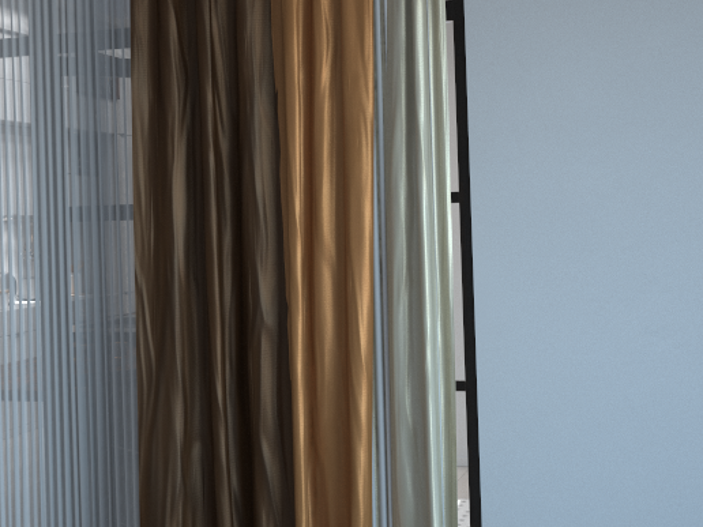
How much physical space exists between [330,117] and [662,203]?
848 millimetres

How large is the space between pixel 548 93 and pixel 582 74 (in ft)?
0.31

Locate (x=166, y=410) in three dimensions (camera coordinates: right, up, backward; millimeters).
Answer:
(-474, -376, -3112)

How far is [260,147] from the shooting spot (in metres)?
3.10

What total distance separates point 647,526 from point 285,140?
4.30 ft

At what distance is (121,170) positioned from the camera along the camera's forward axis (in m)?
3.29

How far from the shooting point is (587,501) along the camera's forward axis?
3.01 metres

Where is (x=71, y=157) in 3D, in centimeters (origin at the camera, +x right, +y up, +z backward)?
(-77, 29, -331)

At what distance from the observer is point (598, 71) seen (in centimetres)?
296

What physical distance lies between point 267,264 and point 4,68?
974 mm

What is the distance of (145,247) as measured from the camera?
3.12 m

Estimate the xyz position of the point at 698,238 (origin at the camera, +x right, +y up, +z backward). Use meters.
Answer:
(0.83, 0.06, -2.91)

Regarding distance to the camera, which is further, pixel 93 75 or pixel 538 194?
pixel 93 75

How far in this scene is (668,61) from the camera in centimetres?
291

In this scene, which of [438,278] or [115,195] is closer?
[438,278]

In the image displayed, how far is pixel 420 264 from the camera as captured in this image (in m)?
2.97

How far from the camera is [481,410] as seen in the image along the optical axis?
10.1 ft

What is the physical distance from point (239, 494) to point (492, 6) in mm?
1418

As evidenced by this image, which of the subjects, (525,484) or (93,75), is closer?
(525,484)

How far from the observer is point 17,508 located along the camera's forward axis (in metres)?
3.40

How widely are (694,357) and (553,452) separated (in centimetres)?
42
